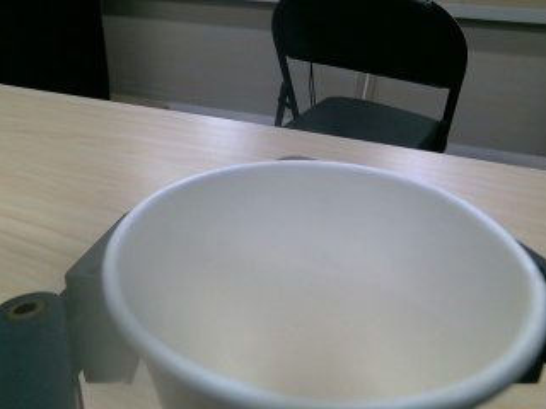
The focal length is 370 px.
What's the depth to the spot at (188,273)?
Approx. 0.08 meters

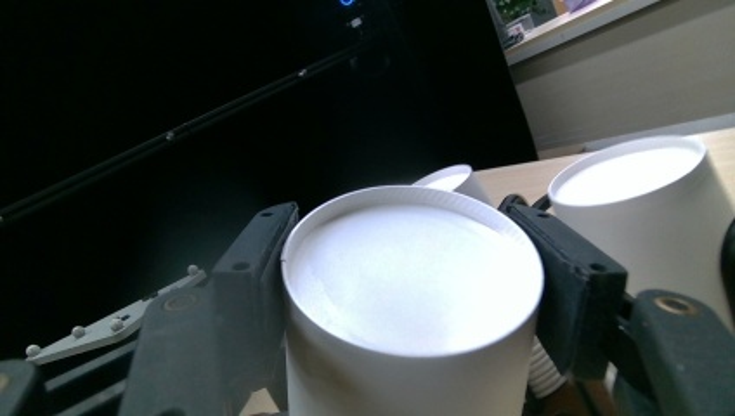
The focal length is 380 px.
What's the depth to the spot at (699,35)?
Approx. 1.15 meters

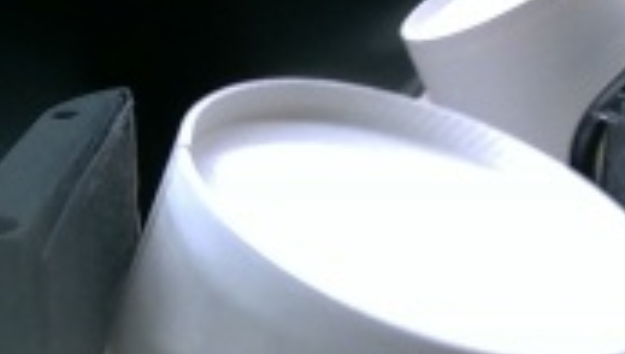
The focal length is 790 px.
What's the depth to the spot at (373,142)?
Approx. 0.11 meters

